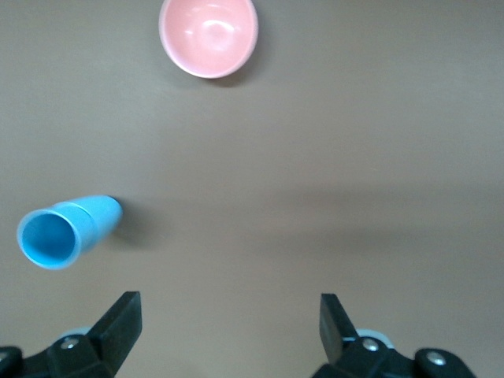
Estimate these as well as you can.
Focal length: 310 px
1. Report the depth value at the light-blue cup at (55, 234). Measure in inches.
18.0 in
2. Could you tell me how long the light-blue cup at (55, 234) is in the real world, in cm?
14.9 cm
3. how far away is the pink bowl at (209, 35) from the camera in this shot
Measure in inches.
18.4 in
